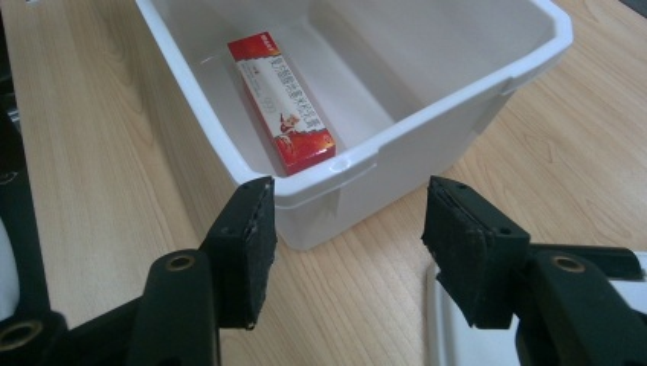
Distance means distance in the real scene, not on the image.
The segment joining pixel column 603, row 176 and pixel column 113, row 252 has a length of thirty-nine centimetres.
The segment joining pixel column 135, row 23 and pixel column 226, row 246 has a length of thirty-eight centimetres.
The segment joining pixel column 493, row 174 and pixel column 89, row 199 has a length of thirty-three centimetres.
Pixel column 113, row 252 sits twenty-four centimetres from the camera.
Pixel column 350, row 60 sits thirty-two centimetres from the camera.
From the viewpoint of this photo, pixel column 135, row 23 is thirty-five centimetres away.
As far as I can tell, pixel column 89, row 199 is twenty-six centimetres from the camera.
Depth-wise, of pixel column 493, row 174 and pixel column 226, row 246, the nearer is pixel column 226, row 246.
